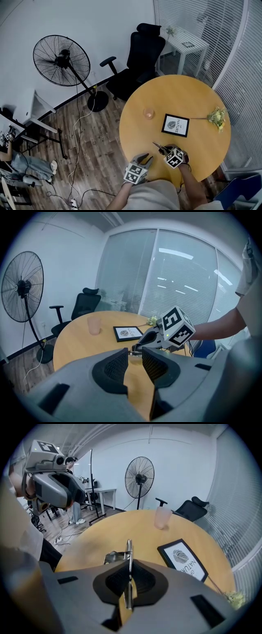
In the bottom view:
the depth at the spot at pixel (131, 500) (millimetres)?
1689 millimetres.
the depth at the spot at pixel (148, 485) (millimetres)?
994 millimetres.
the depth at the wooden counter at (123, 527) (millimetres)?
300 millimetres.
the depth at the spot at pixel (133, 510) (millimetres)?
455 millimetres.
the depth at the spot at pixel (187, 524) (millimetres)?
392 millimetres.
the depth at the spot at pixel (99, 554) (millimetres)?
183 millimetres.
